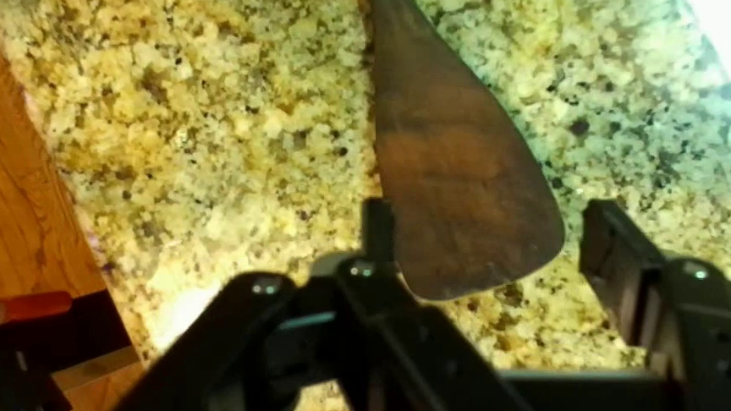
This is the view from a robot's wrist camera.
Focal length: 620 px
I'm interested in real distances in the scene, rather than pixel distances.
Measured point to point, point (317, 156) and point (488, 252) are 9.4 centimetres apart.
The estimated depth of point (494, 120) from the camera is 28.5 centimetres.
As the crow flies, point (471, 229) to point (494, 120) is 5.2 centimetres.
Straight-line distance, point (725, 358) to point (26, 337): 52.4 centimetres.
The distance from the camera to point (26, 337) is 49.7 centimetres.
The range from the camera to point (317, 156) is 30.3 centimetres.
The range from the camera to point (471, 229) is 29.0 centimetres.
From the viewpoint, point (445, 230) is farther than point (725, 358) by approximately 20.5 centimetres.
